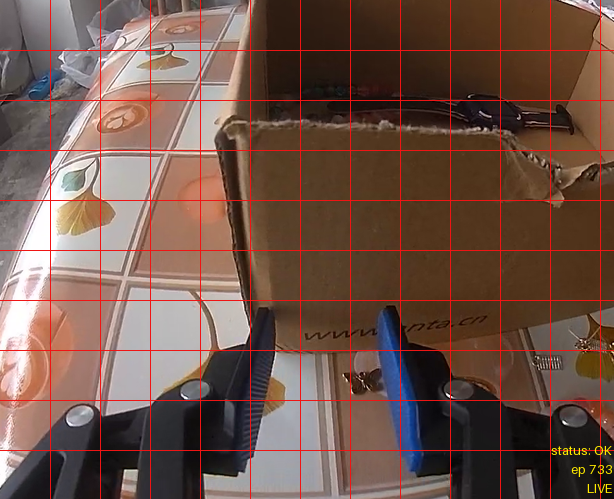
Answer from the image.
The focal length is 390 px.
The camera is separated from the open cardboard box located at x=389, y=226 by 9 centimeters.
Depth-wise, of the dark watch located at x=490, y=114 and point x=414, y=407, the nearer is point x=414, y=407.
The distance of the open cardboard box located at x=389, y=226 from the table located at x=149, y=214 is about 16 centimeters.
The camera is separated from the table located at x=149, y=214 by 21 centimeters.
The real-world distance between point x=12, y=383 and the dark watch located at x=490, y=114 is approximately 36 centimeters.
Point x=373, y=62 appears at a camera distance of 28 centimeters.
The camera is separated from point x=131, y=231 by 20 centimeters.
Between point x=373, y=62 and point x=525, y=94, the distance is 15 centimeters.
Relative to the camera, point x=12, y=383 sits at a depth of 14 centimeters.
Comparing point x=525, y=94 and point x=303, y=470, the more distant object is point x=525, y=94.
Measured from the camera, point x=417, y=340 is 16 centimeters away.
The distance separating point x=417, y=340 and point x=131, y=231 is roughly 16 centimeters.
